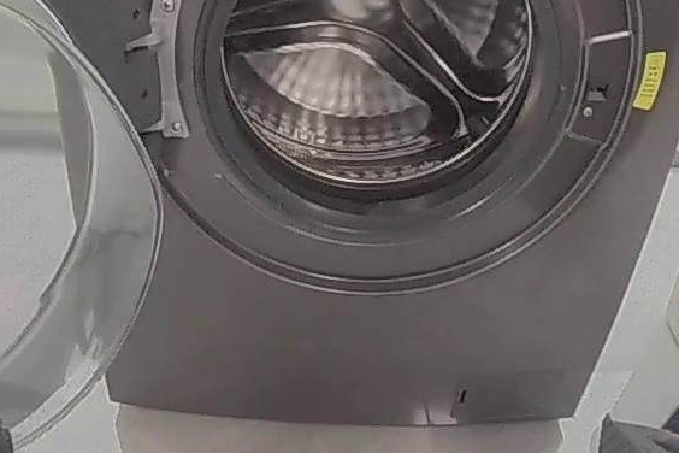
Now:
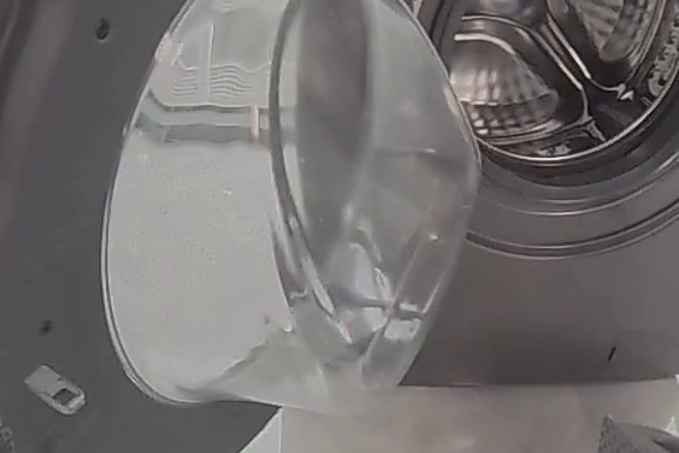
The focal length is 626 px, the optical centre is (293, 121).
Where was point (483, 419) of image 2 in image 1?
out of view
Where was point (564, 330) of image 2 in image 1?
[404, 369]
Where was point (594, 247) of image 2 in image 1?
[422, 281]
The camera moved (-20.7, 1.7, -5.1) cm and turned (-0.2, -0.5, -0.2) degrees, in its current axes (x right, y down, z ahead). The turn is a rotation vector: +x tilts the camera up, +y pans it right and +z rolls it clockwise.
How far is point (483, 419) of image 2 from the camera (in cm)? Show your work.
Same point in image 1: out of view, so can't triangulate
Depth by eye: about 74.1 cm
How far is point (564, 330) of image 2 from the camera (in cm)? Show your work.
Same point in image 1: (404, 369)
Lens distortion: too large to triangulate
Depth by eye: about 72.2 cm
